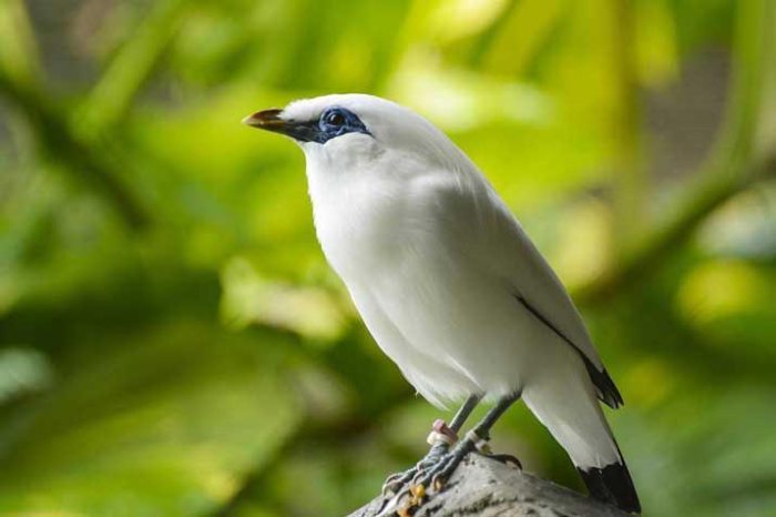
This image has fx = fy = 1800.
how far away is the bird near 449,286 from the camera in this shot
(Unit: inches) 30.5
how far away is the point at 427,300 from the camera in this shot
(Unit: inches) 30.5
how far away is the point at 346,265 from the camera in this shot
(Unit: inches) 30.6
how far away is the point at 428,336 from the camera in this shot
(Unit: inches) 31.1
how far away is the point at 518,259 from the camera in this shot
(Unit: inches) 31.4
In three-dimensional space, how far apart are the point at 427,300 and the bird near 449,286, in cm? 1.1
